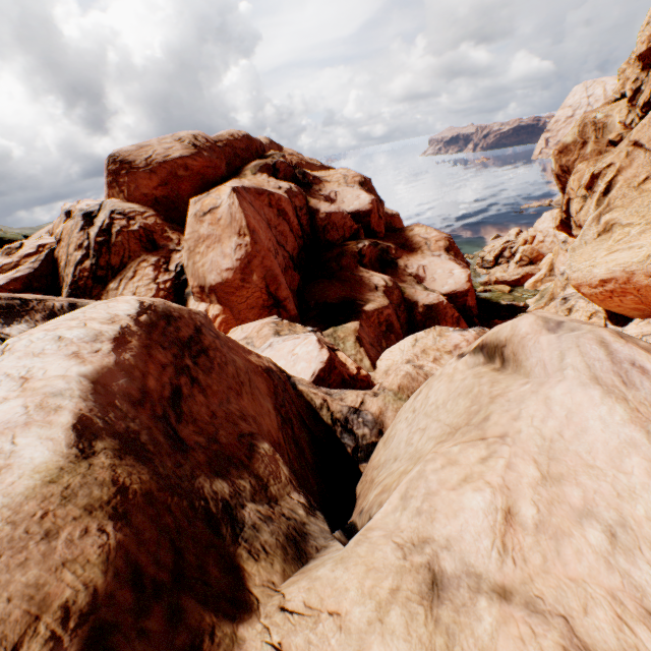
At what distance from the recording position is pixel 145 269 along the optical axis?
101 ft

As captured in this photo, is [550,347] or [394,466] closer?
[550,347]

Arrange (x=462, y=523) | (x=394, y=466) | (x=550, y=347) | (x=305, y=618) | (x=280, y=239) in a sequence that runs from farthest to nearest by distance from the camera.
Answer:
(x=280, y=239)
(x=394, y=466)
(x=550, y=347)
(x=462, y=523)
(x=305, y=618)

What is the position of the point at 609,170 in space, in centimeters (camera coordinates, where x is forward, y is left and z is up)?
(2544, -2222, 1212)

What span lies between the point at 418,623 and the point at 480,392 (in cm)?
117

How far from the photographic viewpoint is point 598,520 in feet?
3.55

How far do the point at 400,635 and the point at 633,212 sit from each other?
32.9m

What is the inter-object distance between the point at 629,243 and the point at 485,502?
30.9m

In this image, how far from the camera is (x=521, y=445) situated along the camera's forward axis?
4.47 feet

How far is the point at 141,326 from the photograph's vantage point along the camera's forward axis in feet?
7.16

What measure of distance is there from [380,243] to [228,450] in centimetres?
4023

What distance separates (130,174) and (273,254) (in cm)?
1837

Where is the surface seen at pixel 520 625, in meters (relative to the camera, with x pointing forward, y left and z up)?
(0.93, -0.56, -0.86)

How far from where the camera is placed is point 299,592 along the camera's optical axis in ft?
3.55

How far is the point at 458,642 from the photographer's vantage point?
92 centimetres

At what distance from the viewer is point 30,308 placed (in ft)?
8.09

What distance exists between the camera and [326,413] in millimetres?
4496

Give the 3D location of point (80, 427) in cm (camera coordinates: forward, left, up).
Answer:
(122, 92, -38)

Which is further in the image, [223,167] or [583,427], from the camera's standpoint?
[223,167]

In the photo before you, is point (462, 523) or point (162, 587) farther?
point (462, 523)

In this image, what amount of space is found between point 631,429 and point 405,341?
21.1 metres

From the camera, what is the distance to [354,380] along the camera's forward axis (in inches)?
660

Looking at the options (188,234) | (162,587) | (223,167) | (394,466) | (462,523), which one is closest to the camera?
(162,587)
